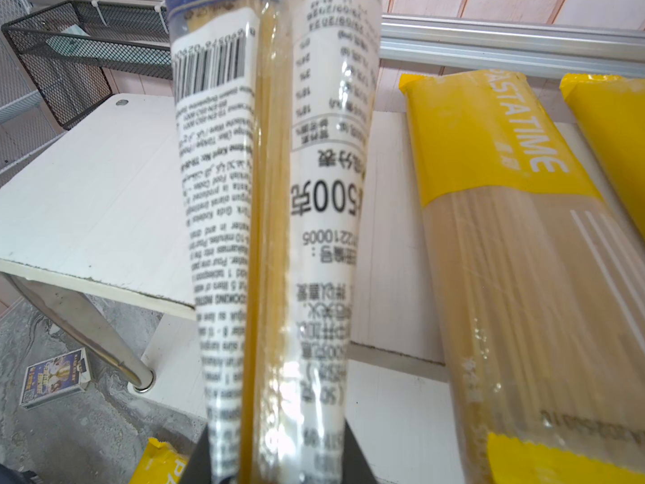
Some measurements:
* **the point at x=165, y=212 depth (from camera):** 0.178 m
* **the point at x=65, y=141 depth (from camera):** 0.220 m
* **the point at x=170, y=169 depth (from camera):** 0.205 m
